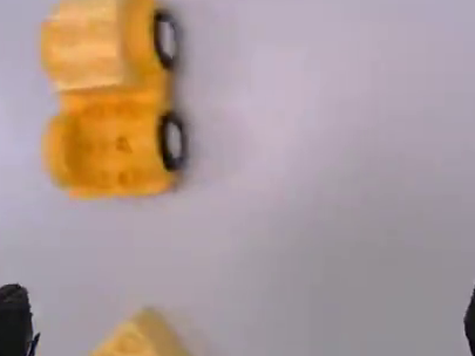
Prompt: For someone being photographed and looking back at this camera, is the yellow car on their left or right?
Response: right

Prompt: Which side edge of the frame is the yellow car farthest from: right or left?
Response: right

